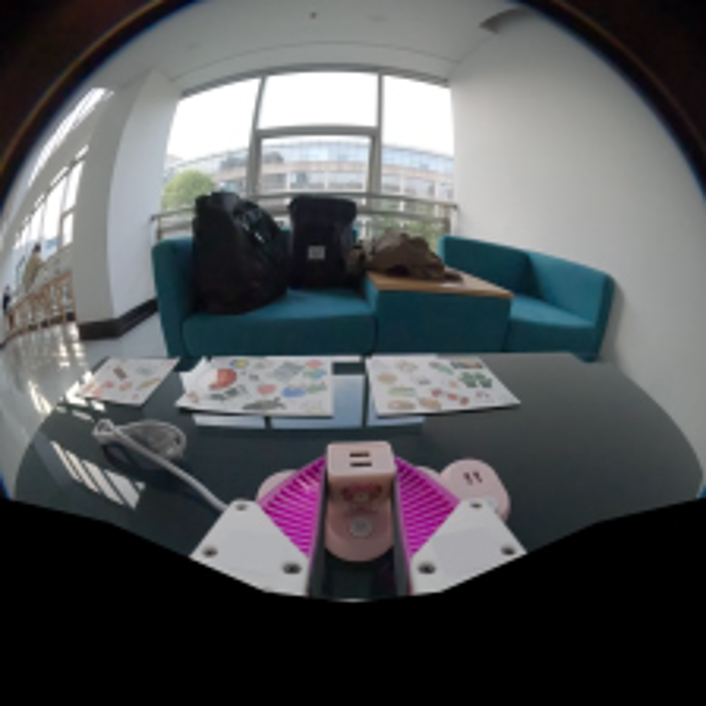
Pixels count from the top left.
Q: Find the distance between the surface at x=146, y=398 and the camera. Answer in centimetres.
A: Around 31.1 cm.
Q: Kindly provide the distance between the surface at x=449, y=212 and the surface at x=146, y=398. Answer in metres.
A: Around 3.023 m.
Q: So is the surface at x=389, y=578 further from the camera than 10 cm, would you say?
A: Yep.
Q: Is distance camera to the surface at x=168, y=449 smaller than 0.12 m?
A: Nope.
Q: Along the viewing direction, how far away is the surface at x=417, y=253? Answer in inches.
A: Around 31.8 in.
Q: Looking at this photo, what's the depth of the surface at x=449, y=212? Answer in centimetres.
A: Around 254.6 cm.
